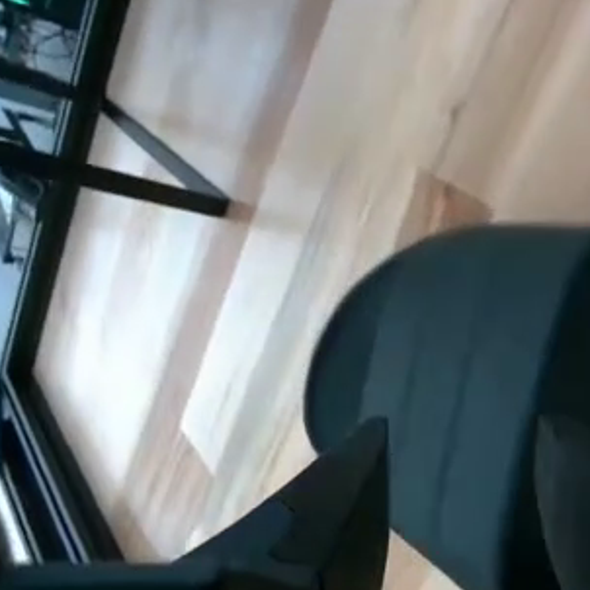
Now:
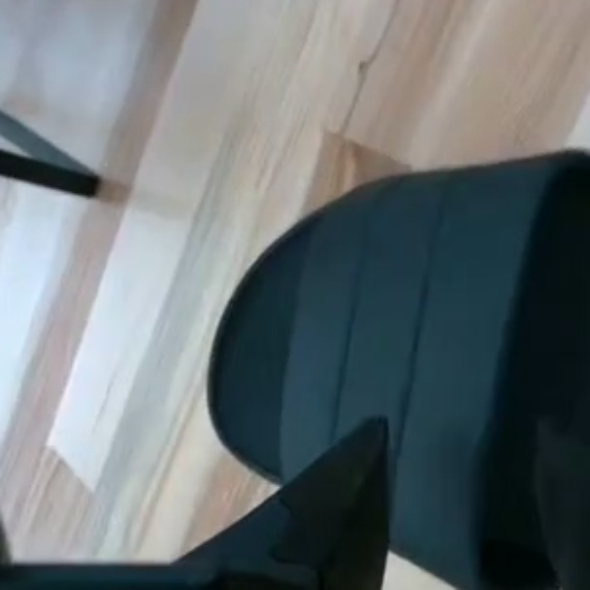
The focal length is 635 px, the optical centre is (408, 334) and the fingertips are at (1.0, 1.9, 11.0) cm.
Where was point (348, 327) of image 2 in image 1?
[412, 364]
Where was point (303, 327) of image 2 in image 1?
[377, 359]
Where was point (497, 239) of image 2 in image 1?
[537, 301]
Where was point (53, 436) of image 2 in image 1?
[184, 423]
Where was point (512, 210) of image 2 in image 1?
[554, 269]
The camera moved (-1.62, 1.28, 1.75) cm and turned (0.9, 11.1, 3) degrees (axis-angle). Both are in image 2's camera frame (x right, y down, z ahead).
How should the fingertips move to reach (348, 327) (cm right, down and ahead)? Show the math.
Same point in image 1: (412, 364)
Lens distortion: small
Corrected for the turn = (412, 364) rotated by (-0.9, -11.1, -3) degrees = (289, 378)
Disparity in x = 289 − 348 = -59 px
Pixels from centre = 289 − 408 = -119 px
Depth = (focal length × move right − pixels from centre × move ahead) ÷ disparity = (635 × (-1.62) − (-119) × 1.75) ÷ (-59) = (-1028.7 − (-208.25)) ÷ (-59) = -820.45 ÷ (-59) = 13.9 cm
Right of the camera = (x − centre x) × depth ÷ focal length = (348 − 408) × 13.9 ÷ 635 = -1.3 cm
Down from the camera = (y − centre y) × depth ÷ focal length = (327 − 334) × 13.9 ÷ 635 = -0.2 cm
Offset = (right, down, depth) − fingertips = (-1.3, -0.2, 13.9) − (1.0, 1.9, 11.0) = (-2.3, -2.1, 2.9) cm
Would closing now pinch that exact spot? no
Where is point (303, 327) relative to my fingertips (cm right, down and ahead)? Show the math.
Same point in image 1: (377, 359)
Lens distortion: small
Corrected for the turn = (377, 359) rotated by (-0.9, -11.1, -3) degrees = (253, 375)
Disparity in x = 253 − 303 = -50 px
Pixels from centre = 253 − 408 = -155 px
Depth = (focal length × move right − pixels from centre × move ahead) ÷ disparity = (635 × (-1.62) − (-155) × 1.75) ÷ (-50) = (-1028.7 − (-271.25)) ÷ (-50) = -757.45 ÷ (-50) = 15.1 cm
Right of the camera = (x − centre x) × depth ÷ focal length = (303 − 408) × 15.1 ÷ 635 = -2.5 cm
Down from the camera = (y − centre y) × depth ÷ focal length = (327 − 334) × 15.1 ÷ 635 = -0.2 cm
Offset = (right, down, depth) − fingertips = (-2.5, -0.2, 15.1) − (1.0, 1.9, 11.0) = (-3.5, -2.1, 4.1) cm
Would closing now pinch that exact spot? no
